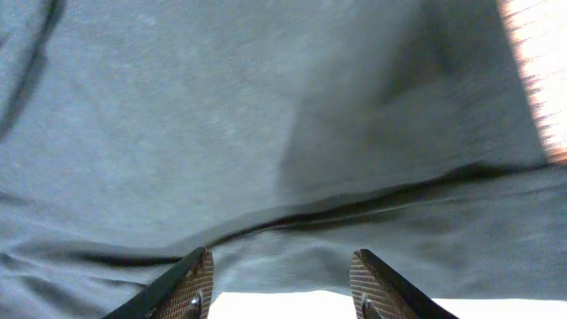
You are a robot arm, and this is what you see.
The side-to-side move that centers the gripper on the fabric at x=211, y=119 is 3.8 cm left.
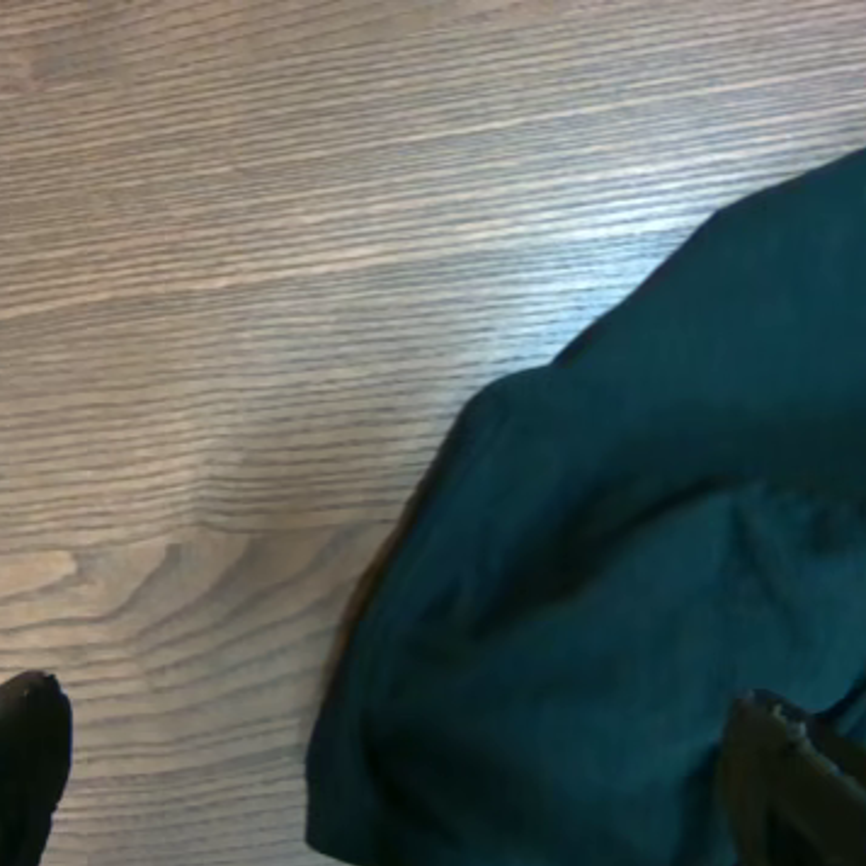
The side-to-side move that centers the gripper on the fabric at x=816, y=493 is 13.6 cm right.
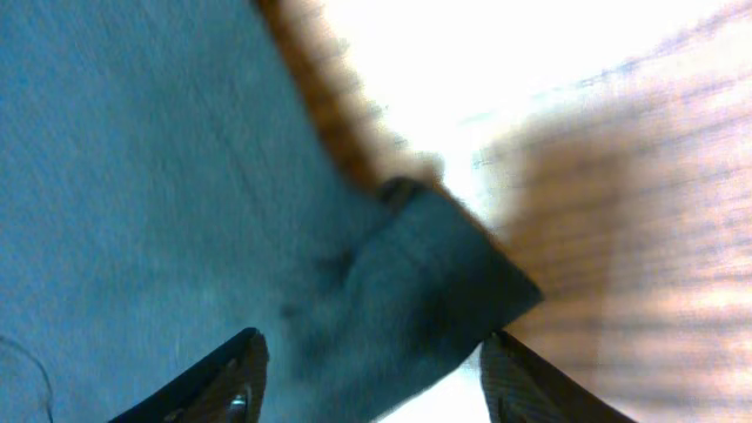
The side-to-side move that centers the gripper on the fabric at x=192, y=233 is 5.5 cm left.
